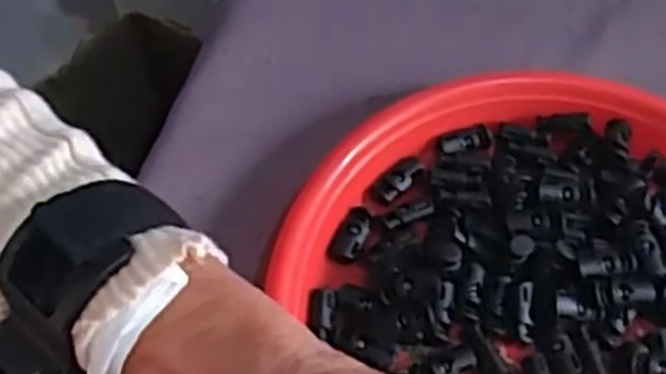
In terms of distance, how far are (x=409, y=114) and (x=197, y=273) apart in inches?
8.17

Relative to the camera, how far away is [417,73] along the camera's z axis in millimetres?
476

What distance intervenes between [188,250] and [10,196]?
6.5 centimetres

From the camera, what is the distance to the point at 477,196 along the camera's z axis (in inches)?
16.55

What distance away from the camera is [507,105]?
441mm

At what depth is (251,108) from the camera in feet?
1.525

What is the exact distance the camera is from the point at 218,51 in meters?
0.477

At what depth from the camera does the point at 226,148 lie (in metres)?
0.453

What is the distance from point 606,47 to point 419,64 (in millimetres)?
110

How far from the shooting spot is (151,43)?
2.609 ft

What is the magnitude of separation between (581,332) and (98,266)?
0.751 feet

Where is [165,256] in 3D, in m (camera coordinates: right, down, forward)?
(-0.045, 0.018, 0.244)

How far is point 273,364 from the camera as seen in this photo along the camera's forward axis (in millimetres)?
222

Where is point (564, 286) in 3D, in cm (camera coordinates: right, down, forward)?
(10.4, 4.4, 39.1)

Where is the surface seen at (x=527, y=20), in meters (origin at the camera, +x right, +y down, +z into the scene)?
(0.113, -0.097, 0.493)

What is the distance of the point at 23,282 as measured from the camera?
0.830ft
